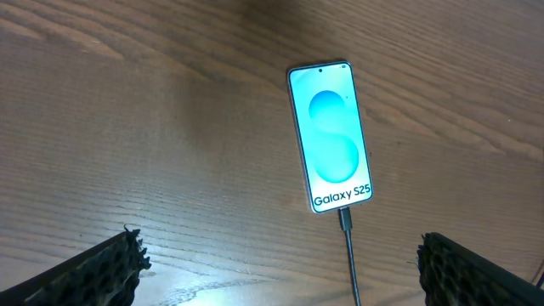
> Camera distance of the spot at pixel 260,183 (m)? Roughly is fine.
0.27 m
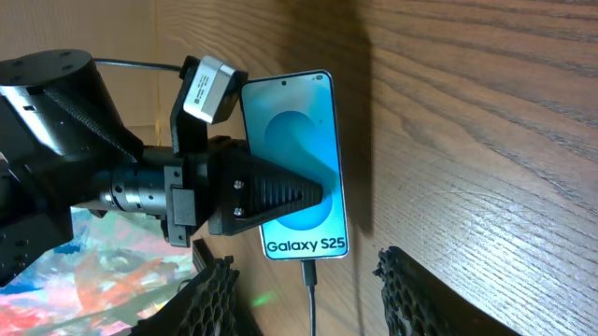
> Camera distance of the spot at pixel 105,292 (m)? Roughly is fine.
1.04 m
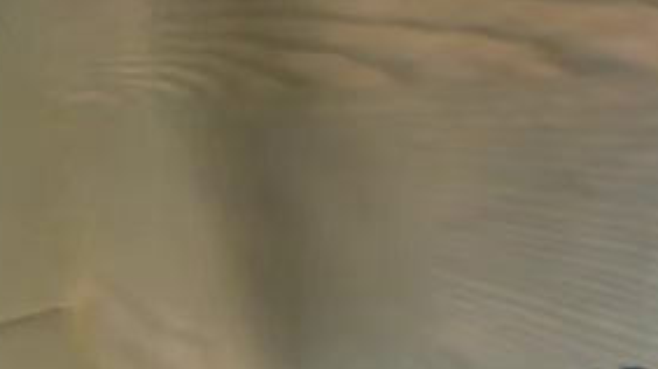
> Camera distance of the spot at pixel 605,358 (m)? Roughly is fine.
0.24 m
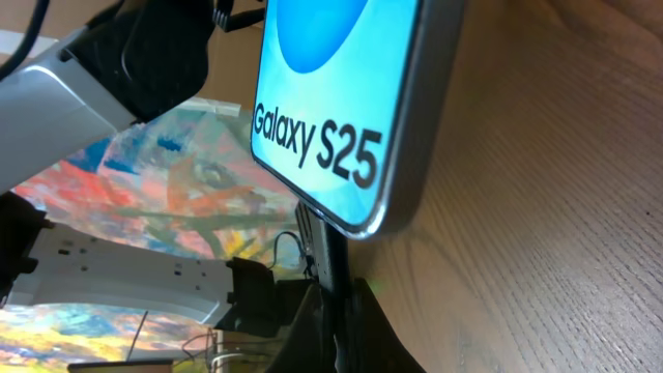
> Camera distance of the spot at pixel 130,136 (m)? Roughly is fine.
0.90 m
